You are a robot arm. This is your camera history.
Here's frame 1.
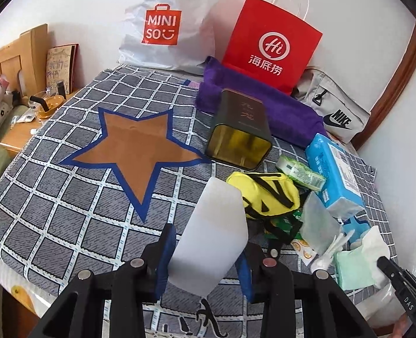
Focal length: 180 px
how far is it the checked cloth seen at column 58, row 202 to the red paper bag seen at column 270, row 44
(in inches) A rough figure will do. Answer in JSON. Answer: {"result_in": 22}
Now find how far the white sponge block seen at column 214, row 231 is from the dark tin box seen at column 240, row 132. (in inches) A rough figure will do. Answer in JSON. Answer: {"result_in": 6}
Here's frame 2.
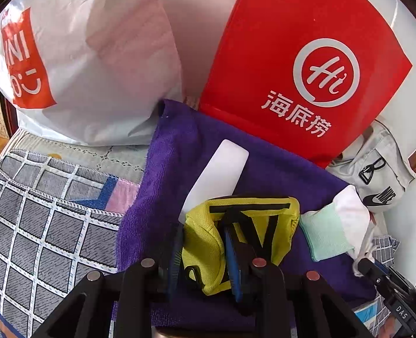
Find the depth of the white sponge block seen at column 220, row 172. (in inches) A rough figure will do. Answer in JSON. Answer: {"result_in": 6}
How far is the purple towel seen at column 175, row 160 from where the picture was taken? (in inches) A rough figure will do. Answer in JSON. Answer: {"result_in": 7}
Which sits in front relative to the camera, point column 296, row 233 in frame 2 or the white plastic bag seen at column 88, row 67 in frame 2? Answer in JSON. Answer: {"result": "white plastic bag seen at column 88, row 67 in frame 2"}
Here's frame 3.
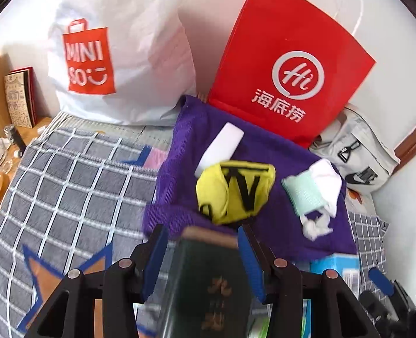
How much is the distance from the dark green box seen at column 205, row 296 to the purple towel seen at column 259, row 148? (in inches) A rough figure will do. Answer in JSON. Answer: {"result_in": 10}
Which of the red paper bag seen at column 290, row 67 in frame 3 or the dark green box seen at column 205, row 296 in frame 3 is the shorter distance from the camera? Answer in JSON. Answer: {"result": "dark green box"}
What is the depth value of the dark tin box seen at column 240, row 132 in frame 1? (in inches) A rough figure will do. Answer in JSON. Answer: {"result_in": 9}
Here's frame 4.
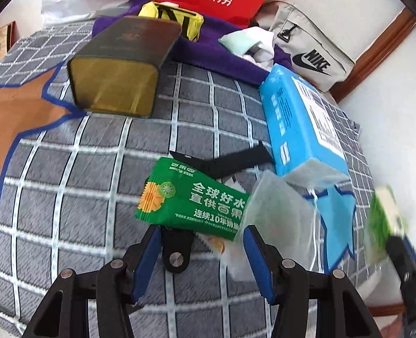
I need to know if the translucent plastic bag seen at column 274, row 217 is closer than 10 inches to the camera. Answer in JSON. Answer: {"result": true}
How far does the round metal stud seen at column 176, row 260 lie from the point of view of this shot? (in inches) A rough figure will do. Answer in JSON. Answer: {"result_in": 4}
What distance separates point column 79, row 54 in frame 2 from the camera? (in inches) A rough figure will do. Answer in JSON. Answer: {"result_in": 3}
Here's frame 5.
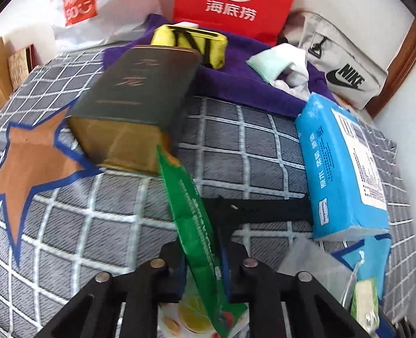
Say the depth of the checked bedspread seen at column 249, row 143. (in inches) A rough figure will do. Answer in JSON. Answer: {"result_in": 7}
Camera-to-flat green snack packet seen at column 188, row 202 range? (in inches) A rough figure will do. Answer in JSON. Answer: {"result_in": 4}
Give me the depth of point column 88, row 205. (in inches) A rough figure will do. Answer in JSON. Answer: {"result_in": 5}
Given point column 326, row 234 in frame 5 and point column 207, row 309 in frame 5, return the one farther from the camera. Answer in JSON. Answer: {"result": "point column 326, row 234 in frame 5"}
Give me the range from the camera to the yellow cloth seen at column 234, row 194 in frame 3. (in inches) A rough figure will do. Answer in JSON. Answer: {"result_in": 8}
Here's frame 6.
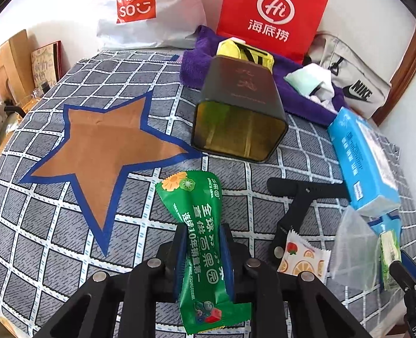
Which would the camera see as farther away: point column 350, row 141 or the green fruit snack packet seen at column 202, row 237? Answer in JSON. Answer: {"result": "point column 350, row 141"}
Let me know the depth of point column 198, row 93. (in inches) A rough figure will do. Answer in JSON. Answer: {"result_in": 9}
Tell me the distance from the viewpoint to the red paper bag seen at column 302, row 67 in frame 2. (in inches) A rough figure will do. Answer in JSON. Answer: {"result_in": 6}
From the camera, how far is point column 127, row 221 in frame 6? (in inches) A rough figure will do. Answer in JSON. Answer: {"result_in": 5}
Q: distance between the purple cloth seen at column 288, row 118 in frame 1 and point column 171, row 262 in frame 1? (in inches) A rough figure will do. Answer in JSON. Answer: {"result_in": 18}
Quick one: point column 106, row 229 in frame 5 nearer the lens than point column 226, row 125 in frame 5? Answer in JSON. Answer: {"result": true}
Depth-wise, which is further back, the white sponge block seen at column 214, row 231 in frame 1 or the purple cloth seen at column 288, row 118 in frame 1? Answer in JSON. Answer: {"result": "purple cloth"}
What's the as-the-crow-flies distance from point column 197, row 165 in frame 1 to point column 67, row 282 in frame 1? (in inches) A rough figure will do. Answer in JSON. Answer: {"result_in": 8}
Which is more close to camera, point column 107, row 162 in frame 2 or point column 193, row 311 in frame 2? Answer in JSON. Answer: {"result": "point column 193, row 311 in frame 2"}
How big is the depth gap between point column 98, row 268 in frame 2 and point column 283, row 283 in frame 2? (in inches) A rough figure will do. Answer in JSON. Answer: {"result_in": 2}
